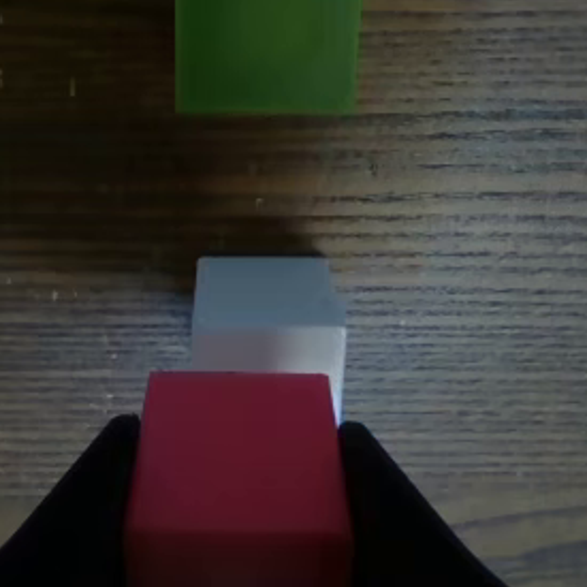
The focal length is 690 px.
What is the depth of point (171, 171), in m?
0.131
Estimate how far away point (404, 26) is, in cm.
12.1
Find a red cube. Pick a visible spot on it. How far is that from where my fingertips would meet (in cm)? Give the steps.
Where the fingertips would meet: pixel (229, 464), depth ≈ 9.6 cm
Red cube: pixel (235, 519), depth ≈ 7.7 cm
Forward = object depth − fingertip depth = 7.7 − 9.6 = -1.9 cm
Right of the fingertips ≈ 0.1 cm
Down from the fingertips ≈ -0.1 cm
Total distance = √(forward² + right² + down²) = √((-1.9)² + 0.1² + (-0.1)²) = 1.9 cm
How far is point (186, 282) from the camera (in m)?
0.140
